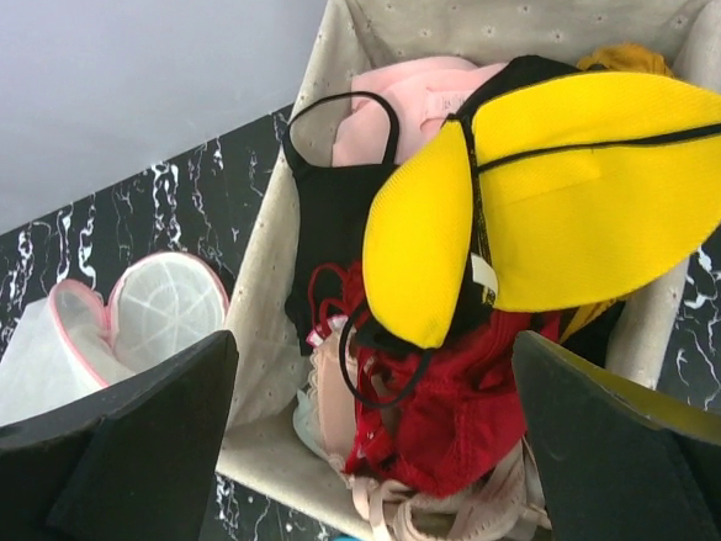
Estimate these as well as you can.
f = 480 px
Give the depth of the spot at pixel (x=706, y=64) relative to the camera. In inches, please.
9.9 inches.
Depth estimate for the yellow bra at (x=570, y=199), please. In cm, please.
24.4 centimeters.
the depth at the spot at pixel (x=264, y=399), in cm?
36.3 centimeters.
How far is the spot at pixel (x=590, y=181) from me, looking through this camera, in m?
0.237 meters.
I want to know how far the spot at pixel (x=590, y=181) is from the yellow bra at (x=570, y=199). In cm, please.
1.3 centimeters.
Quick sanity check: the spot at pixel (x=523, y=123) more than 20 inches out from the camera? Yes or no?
No.
